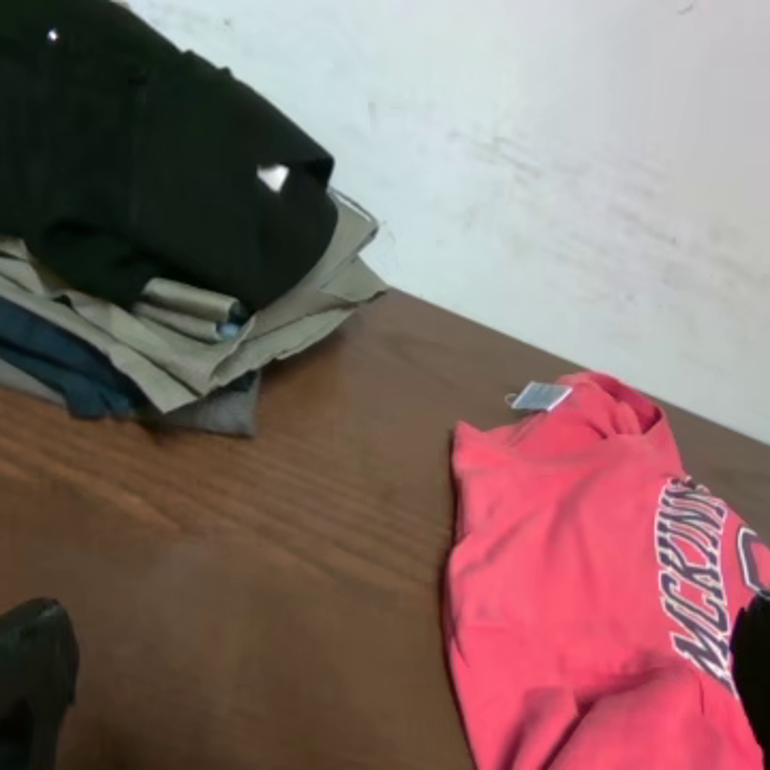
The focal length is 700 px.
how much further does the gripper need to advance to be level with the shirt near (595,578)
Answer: approx. 0.227 metres
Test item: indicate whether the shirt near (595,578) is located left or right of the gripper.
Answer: right
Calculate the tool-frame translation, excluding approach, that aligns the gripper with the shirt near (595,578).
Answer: 0.105 metres right / 0.192 metres down
